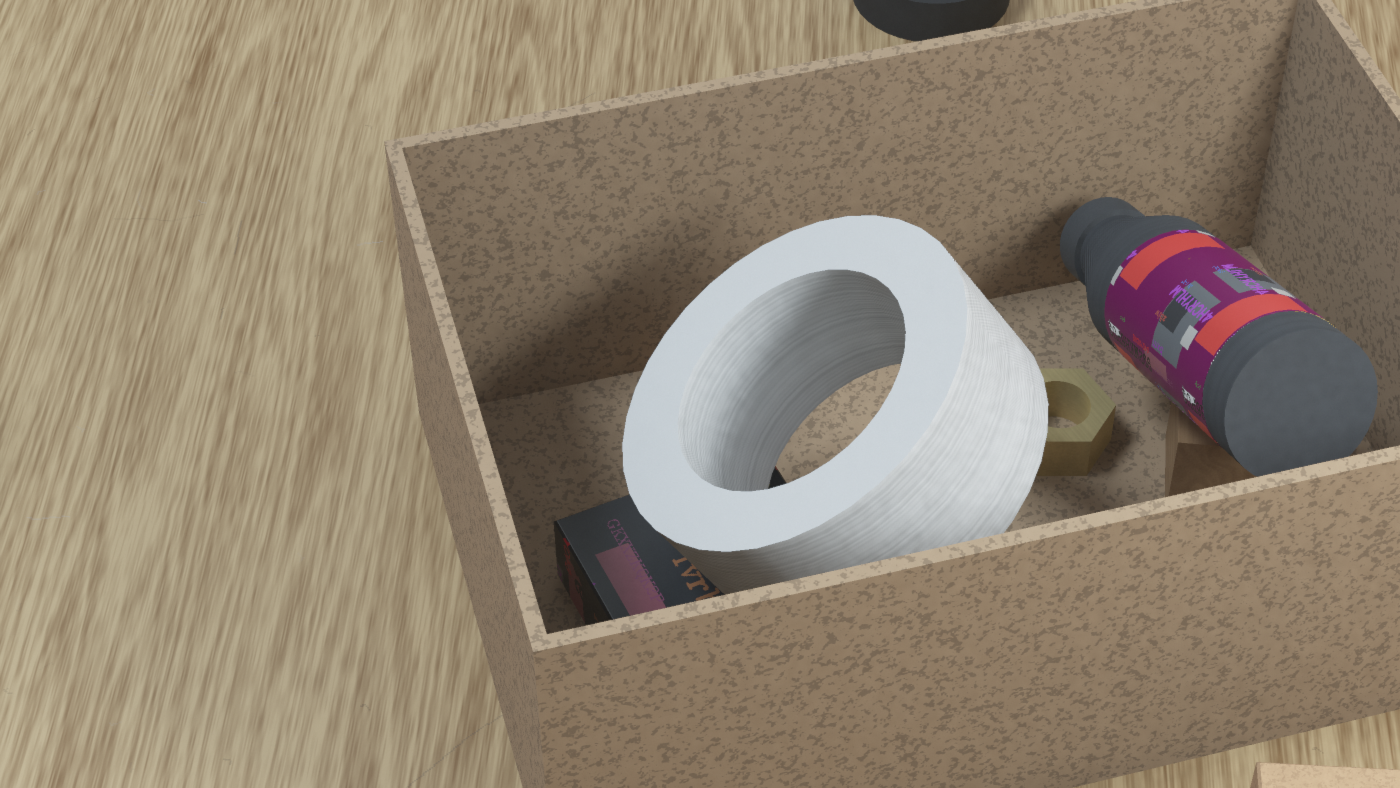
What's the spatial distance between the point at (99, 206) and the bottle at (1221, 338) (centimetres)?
41.9 cm
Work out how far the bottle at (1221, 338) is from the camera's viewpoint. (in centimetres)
76.2 cm
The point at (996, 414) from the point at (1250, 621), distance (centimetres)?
9.3 cm
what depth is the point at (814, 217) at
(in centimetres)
87.1 cm
